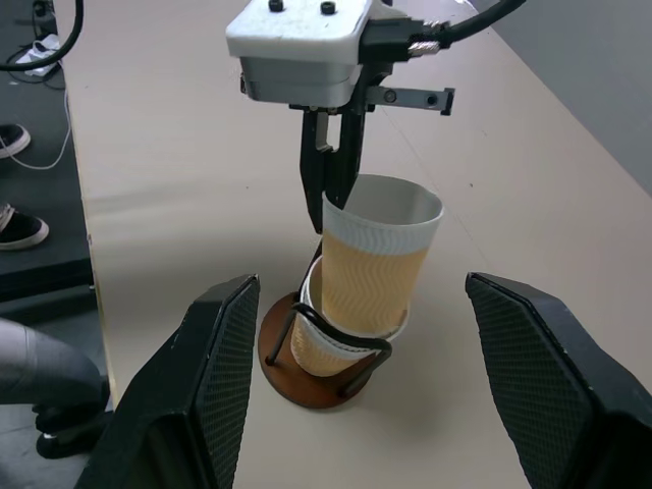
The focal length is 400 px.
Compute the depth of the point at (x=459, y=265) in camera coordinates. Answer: 46 centimetres
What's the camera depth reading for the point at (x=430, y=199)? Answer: 25 centimetres
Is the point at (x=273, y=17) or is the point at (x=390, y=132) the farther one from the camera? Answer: the point at (x=390, y=132)
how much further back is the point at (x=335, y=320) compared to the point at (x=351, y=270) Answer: 3 centimetres
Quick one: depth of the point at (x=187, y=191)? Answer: 42 centimetres
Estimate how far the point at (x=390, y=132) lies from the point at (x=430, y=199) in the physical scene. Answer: 33 centimetres
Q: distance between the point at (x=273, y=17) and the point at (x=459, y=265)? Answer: 38 centimetres
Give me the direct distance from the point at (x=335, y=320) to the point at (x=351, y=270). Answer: 5 centimetres
